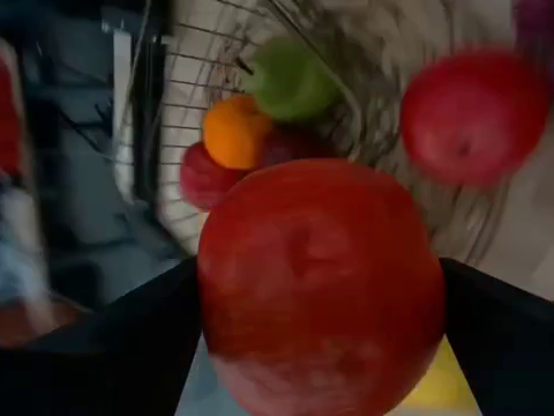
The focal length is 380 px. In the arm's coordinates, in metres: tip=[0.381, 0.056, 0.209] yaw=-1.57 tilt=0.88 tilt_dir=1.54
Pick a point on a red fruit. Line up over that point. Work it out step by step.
Red fruit: at (320, 273)
Spot straight below the gripper: (327, 276)
Gap right in the picture ≈ 0.018 m
Gap up in the picture ≈ 0.016 m
Picture right, in the arm's axes = (cos(yaw), sin(yaw)) = (cos(-1.57), sin(-1.57)) = (0.001, -1.000)
Picture up, in the arm's axes = (-sin(yaw), cos(yaw)) = (1.000, 0.001)
Move = gap right × picture right + gap up × picture up = 0.018 × (0.001, -1.000) + 0.016 × (1.000, 0.001) = (0.016, -0.018) m
New position = tip + move = (0.381, 0.056) + (0.016, -0.018) = (0.397, 0.038) m
Distance to move = √(0.016² + (-0.018)²) = 0.024 m
Lined up already (within 0.02 m)? 0.024 ≥ 0.02, so no
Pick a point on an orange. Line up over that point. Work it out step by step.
Orange: at (238, 127)
Spot straight below the gripper: (327, 276)
Gap right in the picture ≈ -0.236 m
Gap up in the picture ≈ 0.017 m
Picture right, in the arm's axes = (cos(yaw), sin(yaw)) = (cos(-1.57), sin(-1.57)) = (0.001, -1.000)
Picture up, in the arm's axes = (-sin(yaw), cos(yaw)) = (1.000, 0.001)
Move = gap right × picture right + gap up × picture up = -0.236 × (0.001, -1.000) + 0.017 × (1.000, 0.001) = (0.017, 0.236) m
New position = tip + move = (0.381, 0.056) + (0.017, 0.236) = (0.398, 0.292) m
Distance to move = √(0.017² + 0.236²) = 0.237 m
Lined up already (within 0.02 m)? 0.237 ≥ 0.02, so no
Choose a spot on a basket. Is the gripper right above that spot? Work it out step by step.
Basket: at (223, 28)
Spot straight below the gripper: (327, 276)
Gap right in the picture ≈ -0.357 m
Gap up in the picture ≈ 0.118 m
Picture right, in the arm's axes = (cos(yaw), sin(yaw)) = (cos(-1.57), sin(-1.57)) = (0.001, -1.000)
Picture up, in the arm's axes = (-sin(yaw), cos(yaw)) = (1.000, 0.001)
Move = gap right × picture right + gap up × picture up = -0.357 × (0.001, -1.000) + 0.118 × (1.000, 0.001) = (0.118, 0.357) m
New position = tip + move = (0.381, 0.056) + (0.118, 0.357) = (0.499, 0.413) m
Distance to move = √(0.118² + 0.357²) = 0.376 m
Lined up (within 0.02 m)? 0.376 ≥ 0.02, so no
